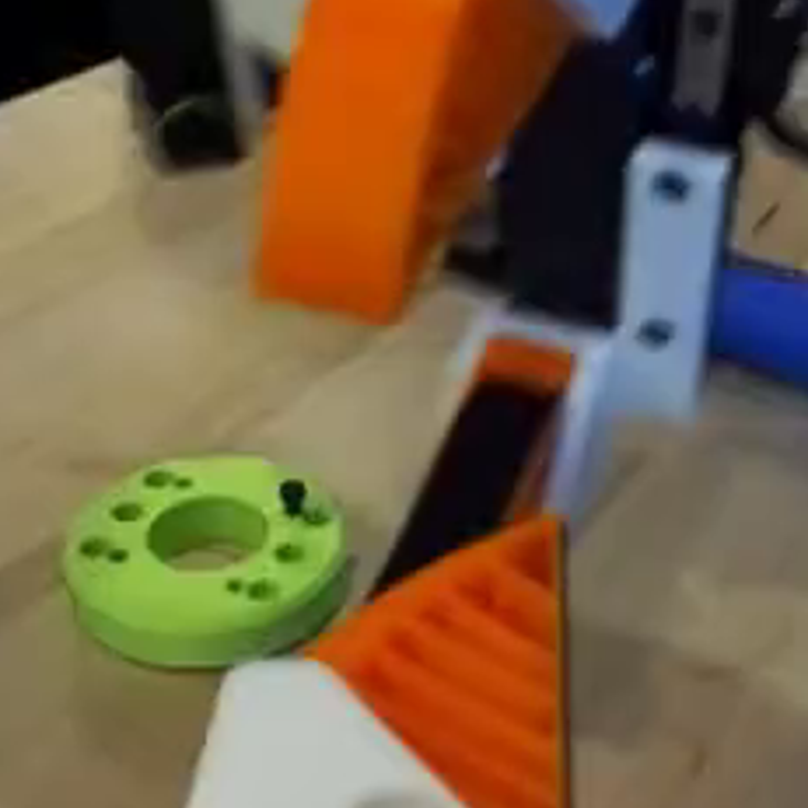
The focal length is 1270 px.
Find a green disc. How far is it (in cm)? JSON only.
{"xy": [208, 561], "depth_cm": 42.5}
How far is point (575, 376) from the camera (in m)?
0.268
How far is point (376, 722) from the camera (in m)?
0.146
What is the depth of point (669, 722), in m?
0.387
